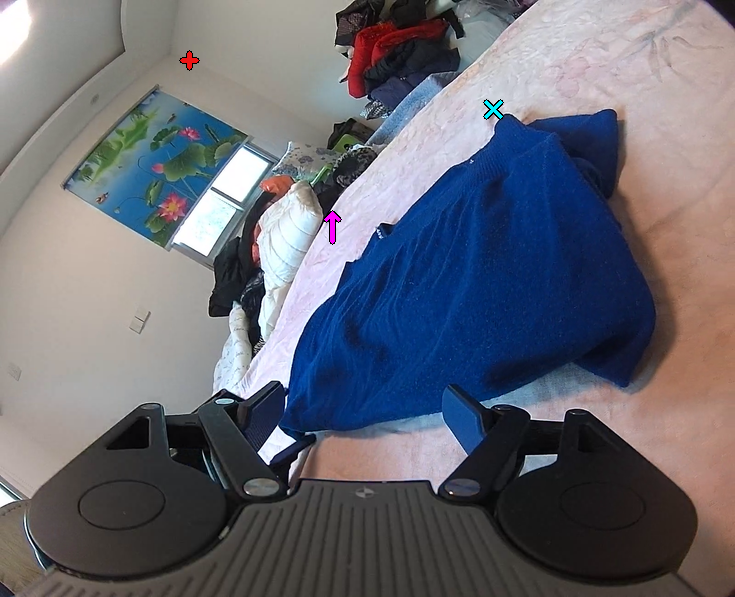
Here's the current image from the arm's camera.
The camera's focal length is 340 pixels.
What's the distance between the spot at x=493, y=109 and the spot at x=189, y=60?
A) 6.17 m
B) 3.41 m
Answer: B) 3.41 m
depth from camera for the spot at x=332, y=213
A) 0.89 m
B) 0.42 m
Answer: A) 0.89 m
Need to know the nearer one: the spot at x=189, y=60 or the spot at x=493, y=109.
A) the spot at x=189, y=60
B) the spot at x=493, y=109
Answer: B) the spot at x=493, y=109
